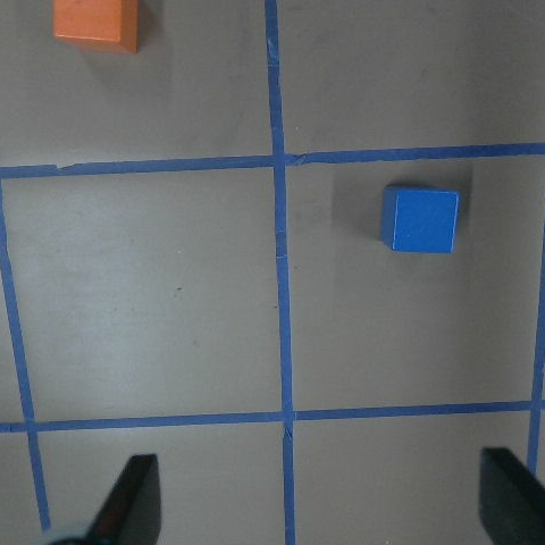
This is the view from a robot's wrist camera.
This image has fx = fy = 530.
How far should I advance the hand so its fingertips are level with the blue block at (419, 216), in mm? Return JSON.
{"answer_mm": 262}
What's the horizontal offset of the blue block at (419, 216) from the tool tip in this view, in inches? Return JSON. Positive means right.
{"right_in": 3.9}
